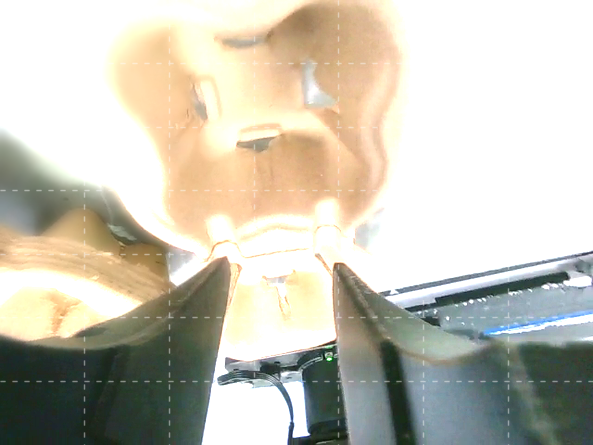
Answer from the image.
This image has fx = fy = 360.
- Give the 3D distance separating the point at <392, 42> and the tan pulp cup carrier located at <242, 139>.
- Approximately 0.085m
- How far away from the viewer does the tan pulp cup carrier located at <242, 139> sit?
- Approximately 0.169m
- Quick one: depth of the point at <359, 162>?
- Approximately 0.144m
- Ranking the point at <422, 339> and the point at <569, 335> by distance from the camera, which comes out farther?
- The point at <569, 335>
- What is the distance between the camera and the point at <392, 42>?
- Approximately 0.104m
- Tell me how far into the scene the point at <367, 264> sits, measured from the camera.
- Approximately 0.178m
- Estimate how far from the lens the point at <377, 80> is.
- Approximately 0.115m
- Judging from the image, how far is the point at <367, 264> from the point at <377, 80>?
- Approximately 0.091m
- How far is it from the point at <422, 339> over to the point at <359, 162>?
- Approximately 0.086m
